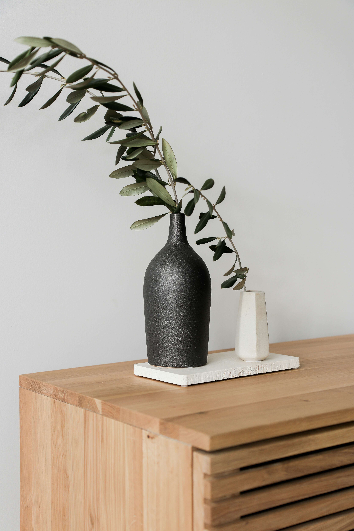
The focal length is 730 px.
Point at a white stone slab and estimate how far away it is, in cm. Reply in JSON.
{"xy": [216, 368], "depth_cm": 118.2}
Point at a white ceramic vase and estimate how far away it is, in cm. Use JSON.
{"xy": [252, 327], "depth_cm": 124.2}
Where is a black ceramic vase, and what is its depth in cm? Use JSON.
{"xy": [176, 302], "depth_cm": 117.8}
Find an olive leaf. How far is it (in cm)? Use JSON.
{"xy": [136, 141], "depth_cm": 119.3}
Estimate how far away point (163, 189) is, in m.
1.21
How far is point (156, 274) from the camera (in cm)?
119.2
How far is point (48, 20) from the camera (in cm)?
134.9
